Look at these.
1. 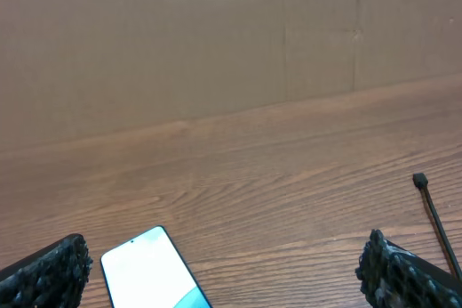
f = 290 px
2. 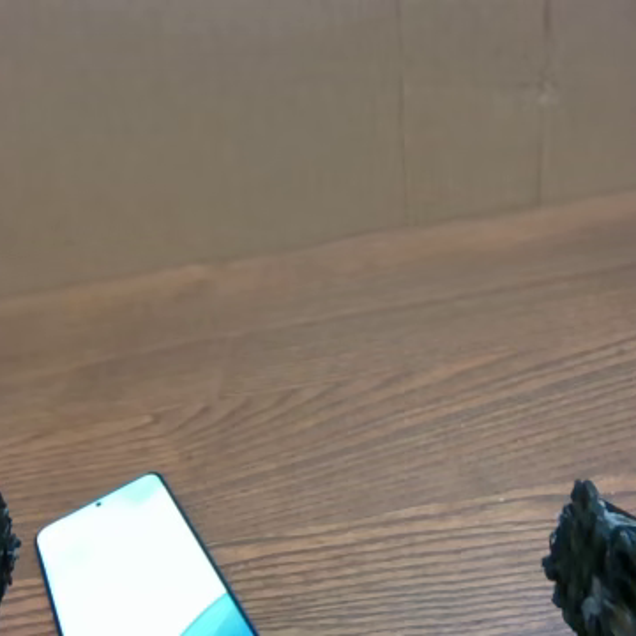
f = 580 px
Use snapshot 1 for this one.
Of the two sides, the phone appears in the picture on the left.
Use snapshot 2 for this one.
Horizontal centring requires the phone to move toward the right.
